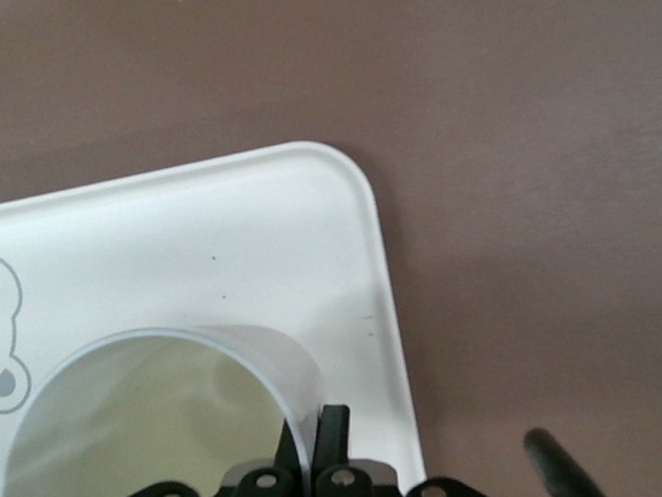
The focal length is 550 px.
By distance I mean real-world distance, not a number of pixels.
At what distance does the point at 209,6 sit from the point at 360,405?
0.201 metres

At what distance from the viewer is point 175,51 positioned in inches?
10.38

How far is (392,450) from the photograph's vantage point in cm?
26.0

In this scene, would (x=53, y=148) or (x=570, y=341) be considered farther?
(x=53, y=148)

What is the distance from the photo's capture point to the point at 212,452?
8.23 inches

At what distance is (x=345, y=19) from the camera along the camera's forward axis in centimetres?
25.0

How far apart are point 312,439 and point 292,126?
0.157 metres

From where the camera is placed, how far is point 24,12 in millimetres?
274

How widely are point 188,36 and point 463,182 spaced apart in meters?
0.147

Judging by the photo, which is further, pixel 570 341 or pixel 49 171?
pixel 49 171

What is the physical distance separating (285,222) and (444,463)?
13.6 centimetres

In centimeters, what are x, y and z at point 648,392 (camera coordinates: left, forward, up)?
(-14.3, 24.3, -6.5)

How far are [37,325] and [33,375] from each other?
0.085ft

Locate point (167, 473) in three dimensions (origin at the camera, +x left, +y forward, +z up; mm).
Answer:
(56, 193, -77)

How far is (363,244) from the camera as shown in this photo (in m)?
0.253

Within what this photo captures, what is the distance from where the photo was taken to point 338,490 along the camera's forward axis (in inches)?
4.51

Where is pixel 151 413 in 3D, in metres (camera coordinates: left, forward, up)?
(0.061, 0.191, -0.056)

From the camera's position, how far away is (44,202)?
0.273 metres

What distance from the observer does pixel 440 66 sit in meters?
0.246

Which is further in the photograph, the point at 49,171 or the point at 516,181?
the point at 49,171

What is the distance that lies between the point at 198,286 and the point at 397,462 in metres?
0.126
